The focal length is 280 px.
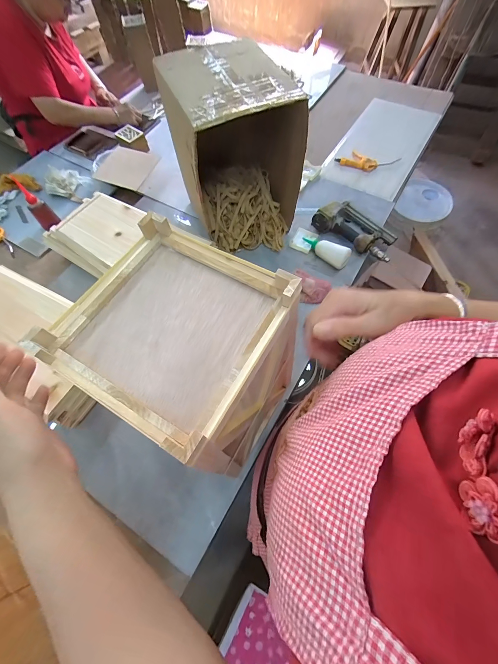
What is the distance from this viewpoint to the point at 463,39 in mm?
1299

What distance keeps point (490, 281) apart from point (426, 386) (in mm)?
2100

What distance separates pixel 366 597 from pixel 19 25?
4.760 feet

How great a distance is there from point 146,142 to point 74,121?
254 mm

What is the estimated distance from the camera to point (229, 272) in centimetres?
33.1

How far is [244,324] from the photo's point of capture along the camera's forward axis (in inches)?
12.36

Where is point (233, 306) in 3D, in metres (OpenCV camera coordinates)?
(-0.018, -0.030, 0.323)

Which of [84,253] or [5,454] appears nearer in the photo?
[5,454]

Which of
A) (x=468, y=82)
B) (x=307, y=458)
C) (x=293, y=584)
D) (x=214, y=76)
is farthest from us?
(x=468, y=82)

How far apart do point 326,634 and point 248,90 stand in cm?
77.8

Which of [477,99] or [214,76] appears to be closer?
[214,76]

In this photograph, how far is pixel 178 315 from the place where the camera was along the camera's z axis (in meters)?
0.319

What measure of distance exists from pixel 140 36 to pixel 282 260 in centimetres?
108.8

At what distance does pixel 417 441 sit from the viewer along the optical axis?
0.160m

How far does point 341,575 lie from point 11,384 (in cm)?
34.5

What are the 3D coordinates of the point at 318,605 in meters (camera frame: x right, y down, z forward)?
(0.037, 0.147, 0.148)

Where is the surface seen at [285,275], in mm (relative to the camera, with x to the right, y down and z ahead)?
(39, -60, 294)

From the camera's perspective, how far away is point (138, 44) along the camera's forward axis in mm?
1103

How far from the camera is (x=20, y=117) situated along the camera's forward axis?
1.039 metres

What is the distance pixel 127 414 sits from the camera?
10.38 inches

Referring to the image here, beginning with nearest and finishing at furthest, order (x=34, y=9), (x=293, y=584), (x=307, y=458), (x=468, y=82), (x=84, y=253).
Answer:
(x=293, y=584) < (x=307, y=458) < (x=84, y=253) < (x=34, y=9) < (x=468, y=82)

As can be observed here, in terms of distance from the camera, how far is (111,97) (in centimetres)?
114.1

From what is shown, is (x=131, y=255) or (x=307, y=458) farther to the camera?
(x=131, y=255)
